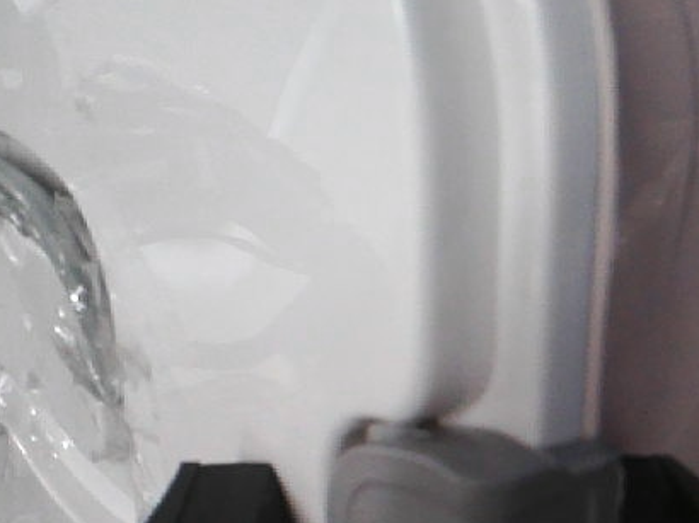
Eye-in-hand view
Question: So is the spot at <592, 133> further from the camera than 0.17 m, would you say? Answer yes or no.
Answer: no

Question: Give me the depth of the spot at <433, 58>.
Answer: approx. 0.084 m

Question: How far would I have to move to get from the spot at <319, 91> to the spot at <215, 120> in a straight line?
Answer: approx. 0.024 m

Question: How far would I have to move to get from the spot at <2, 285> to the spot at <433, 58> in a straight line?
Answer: approx. 0.155 m

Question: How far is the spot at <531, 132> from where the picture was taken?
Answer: approx. 0.084 m

